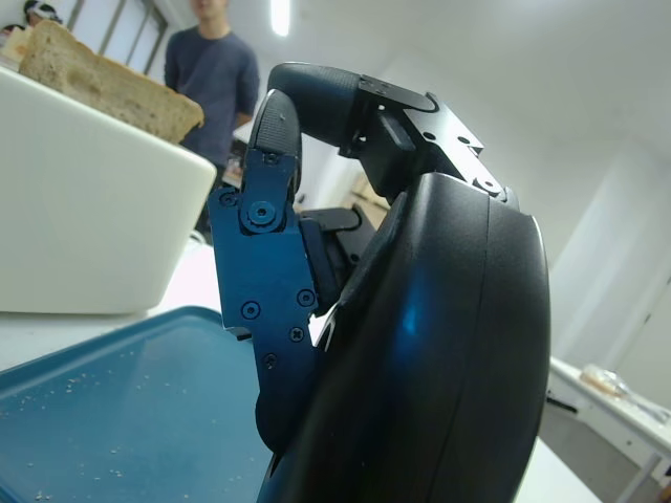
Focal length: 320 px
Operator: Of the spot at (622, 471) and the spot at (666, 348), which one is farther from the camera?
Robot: the spot at (666, 348)
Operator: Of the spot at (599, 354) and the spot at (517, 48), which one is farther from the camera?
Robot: the spot at (599, 354)
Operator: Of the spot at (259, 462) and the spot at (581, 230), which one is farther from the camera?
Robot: the spot at (581, 230)
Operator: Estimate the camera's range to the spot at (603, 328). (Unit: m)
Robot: 3.29 meters
